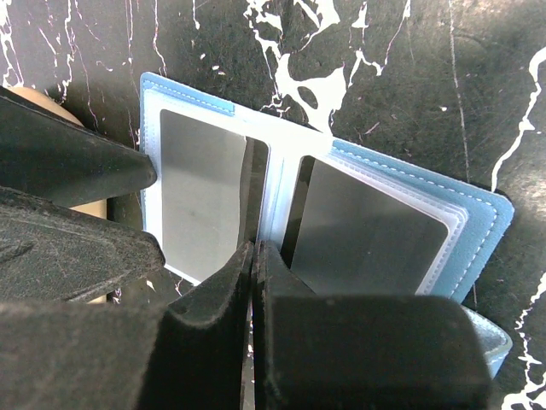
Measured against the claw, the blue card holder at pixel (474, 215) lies right.
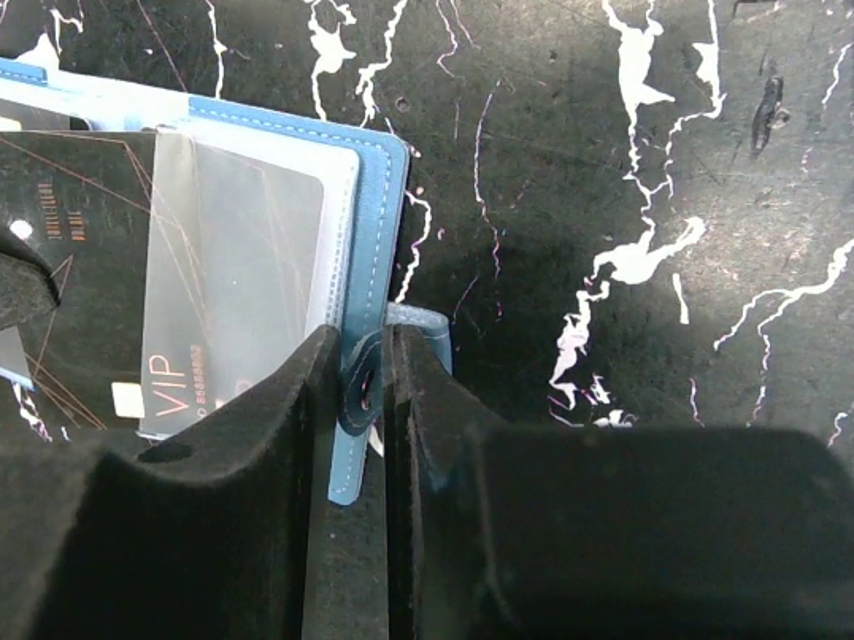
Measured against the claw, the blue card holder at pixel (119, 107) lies left.
